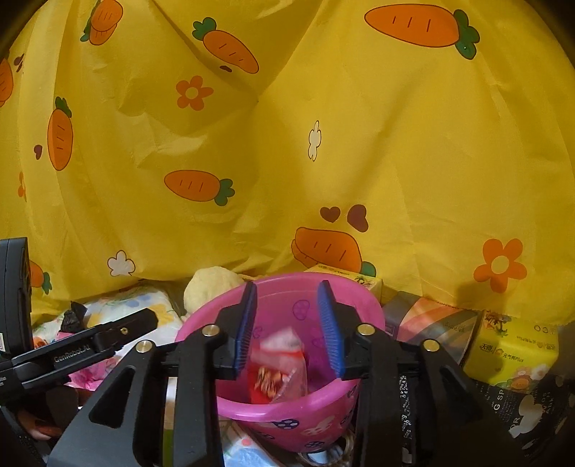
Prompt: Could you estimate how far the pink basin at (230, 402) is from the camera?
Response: roughly 13.6 centimeters

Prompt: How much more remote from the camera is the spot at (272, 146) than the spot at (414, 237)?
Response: roughly 17.7 centimeters

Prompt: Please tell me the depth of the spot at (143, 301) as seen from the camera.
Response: roughly 39.9 centimeters

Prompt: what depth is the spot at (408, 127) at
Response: roughly 23.8 centimeters

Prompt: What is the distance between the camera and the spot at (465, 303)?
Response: roughly 24.1 centimeters

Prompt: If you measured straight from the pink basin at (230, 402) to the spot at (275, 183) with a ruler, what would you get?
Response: roughly 44.6 centimeters

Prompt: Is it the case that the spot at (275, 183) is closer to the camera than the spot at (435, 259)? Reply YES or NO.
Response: NO

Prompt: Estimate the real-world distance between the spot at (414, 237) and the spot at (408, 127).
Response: roughly 16.1 centimeters

